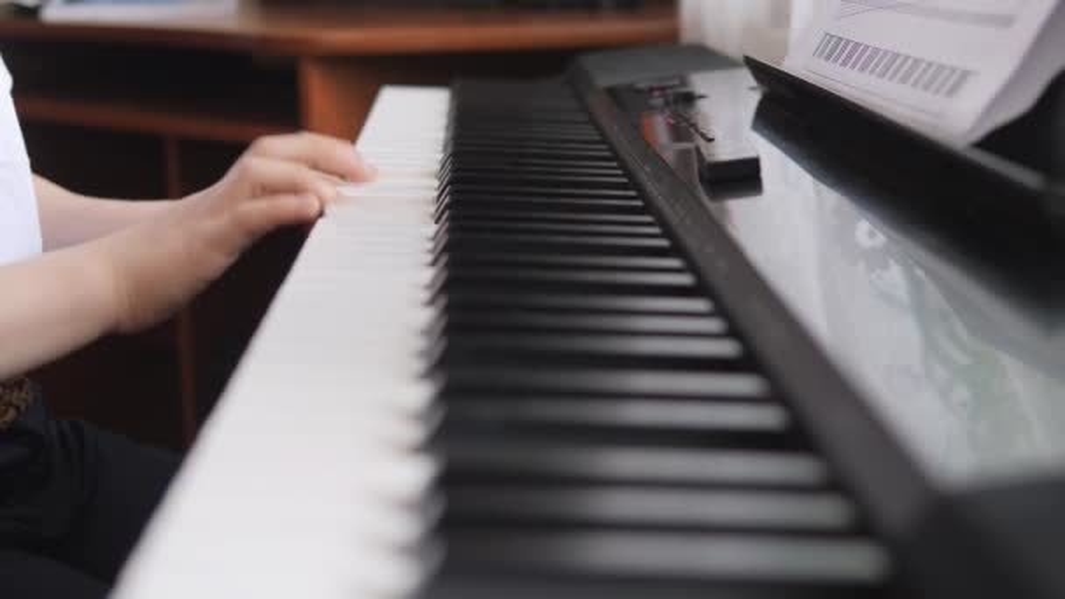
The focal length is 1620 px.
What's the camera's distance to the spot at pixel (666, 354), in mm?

approx. 396 mm

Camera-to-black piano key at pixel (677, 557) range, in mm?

approx. 334 mm

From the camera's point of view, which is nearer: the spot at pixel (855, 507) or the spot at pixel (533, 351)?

the spot at pixel (855, 507)

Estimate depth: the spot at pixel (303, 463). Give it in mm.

approx. 361 mm

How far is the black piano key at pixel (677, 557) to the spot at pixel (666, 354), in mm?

approx. 74 mm

